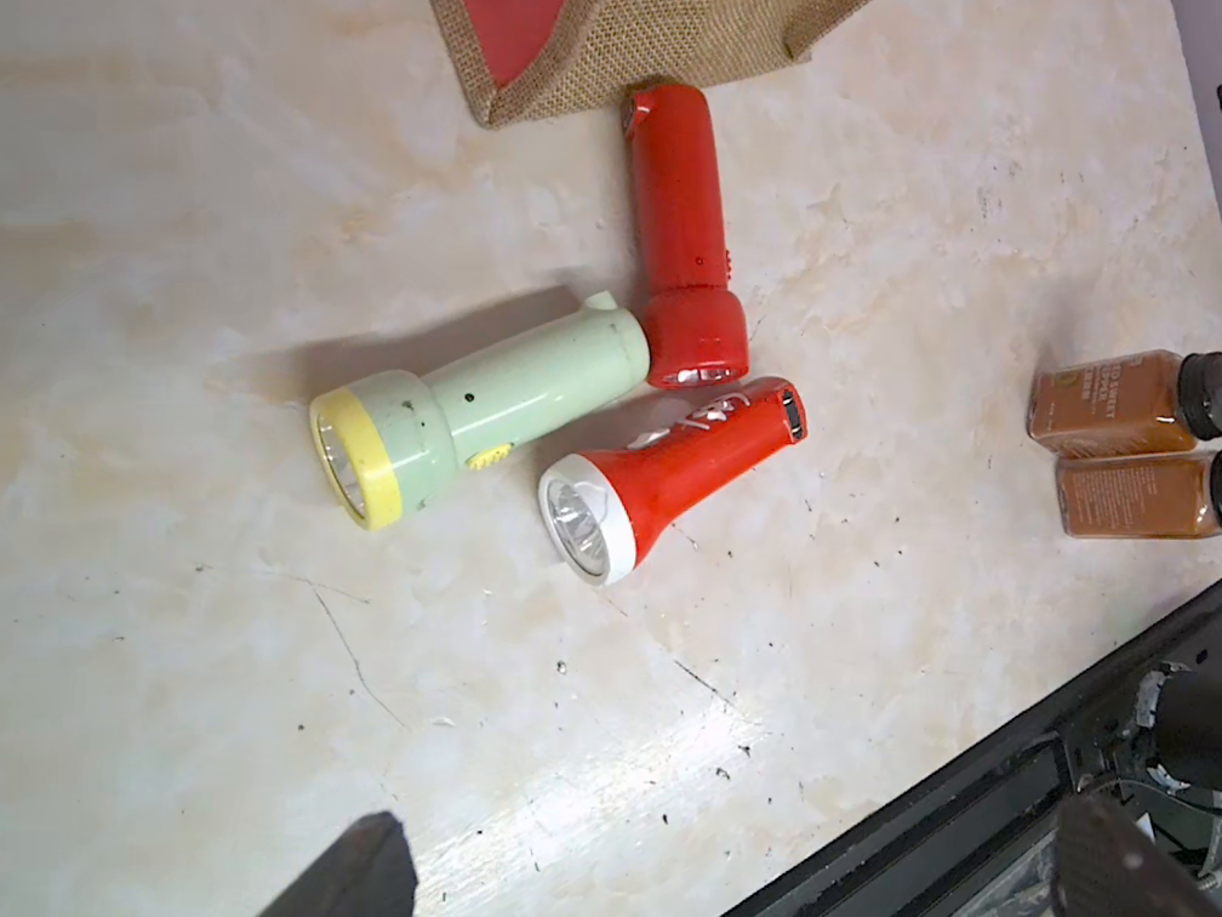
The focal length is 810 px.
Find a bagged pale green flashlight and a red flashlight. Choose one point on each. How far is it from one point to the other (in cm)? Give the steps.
Bagged pale green flashlight: at (406, 429), depth ~ 25.8 cm
Red flashlight: at (616, 496), depth ~ 29.4 cm
Difference across the image ~ 6.6 cm
Depth difference = 29.4 - 25.8 = 3.6 cm
Total distance = sqrt(difference across the image**2 + depth difference**2) = sqrt(6.6**2 + 3.6**2) = 7.5 cm
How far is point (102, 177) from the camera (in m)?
0.258
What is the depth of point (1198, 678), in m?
0.498
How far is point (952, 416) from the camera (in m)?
0.464
